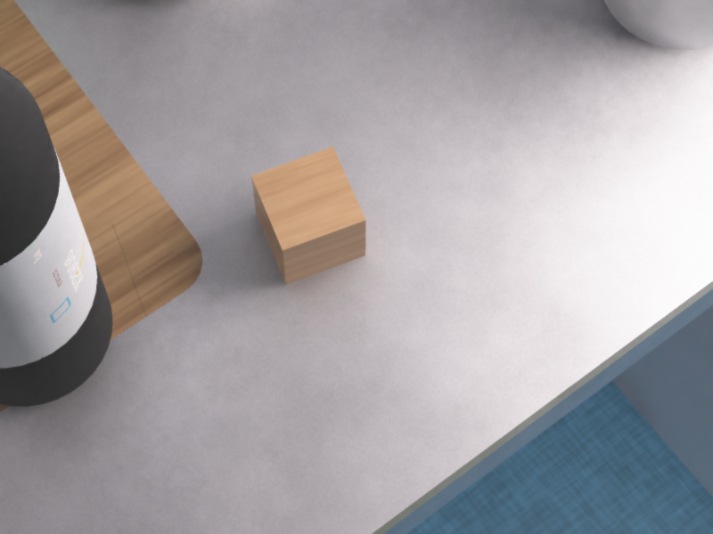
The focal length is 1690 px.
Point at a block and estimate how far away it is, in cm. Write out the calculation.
Position in the image: (309, 214)
Opposite edges: (290, 162), (330, 268)
Span in the image = √((330 - 290)² + (268 - 162)²) = 113 px
Physical span ≈ 4.2 cm
Distance = focal length × physical span / span in the image = 1690 × 4.2 / 113 = 62.8 cm
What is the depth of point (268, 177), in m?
0.585
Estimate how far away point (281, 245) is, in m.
0.575
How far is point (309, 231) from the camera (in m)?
0.577
